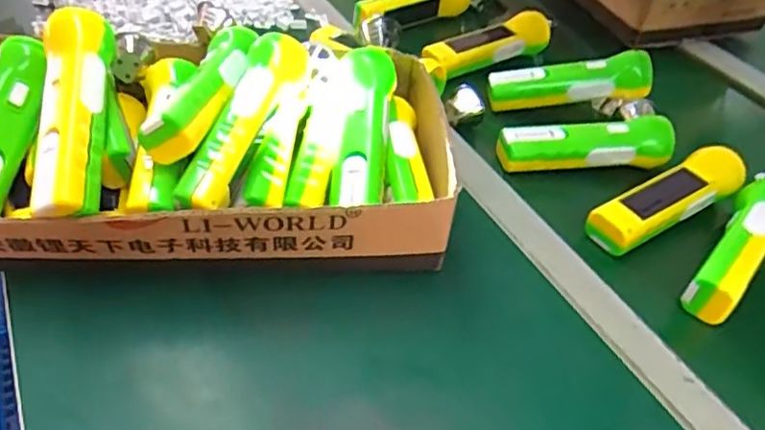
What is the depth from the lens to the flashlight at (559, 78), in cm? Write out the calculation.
Edge pixels: (488, 97), (653, 71)
True span across the view ≈ 18.2 cm
Span in the image = sqrt((653 - 488)^2 + (97 - 71)^2) = 167 px
Focal length ≈ 620 px
Depth = focal length * true span / span in the image = 620 * 18.2 / 167 = 67.6 cm
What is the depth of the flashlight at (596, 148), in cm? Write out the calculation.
Edge pixels: (495, 147), (676, 141)
True span across the view ≈ 18.0 cm
Span in the image = sqrt((676 - 495)^2 + (147 - 141)^2) = 181 px
Depth = focal length * true span / span in the image = 620 * 18.0 / 181 = 61.7 cm
